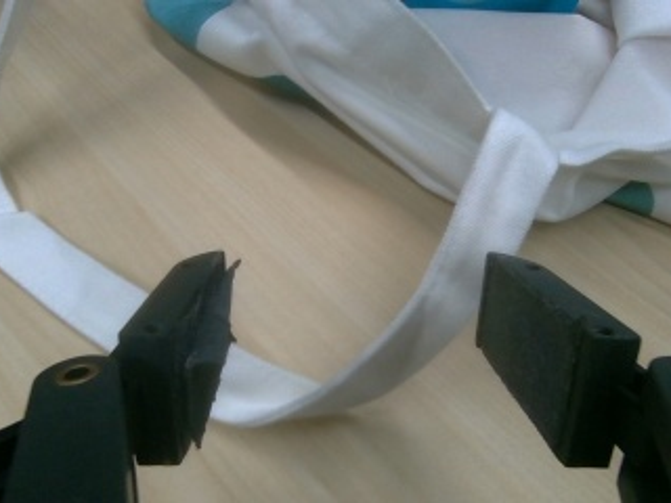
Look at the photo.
Between the point at <72, 330> and the strap located at <456, 294>, the one more in the foreground is the strap located at <456, 294>.
The z-distance from the camera to the point at <162, 395> is 0.066 m.
The range from the camera to the point at <82, 265> is 0.172 m.
Comparing the point at <277, 441> and the point at <160, 133>, the smaller distance from the camera belongs to the point at <277, 441>.
The point at <586, 250> is at a depth of 0.189 m.
The 3D distance between the strap located at <456, 294> and the point at <160, 133> comes to 0.163 m.
The point at <156, 45> is at a depth of 0.253 m.
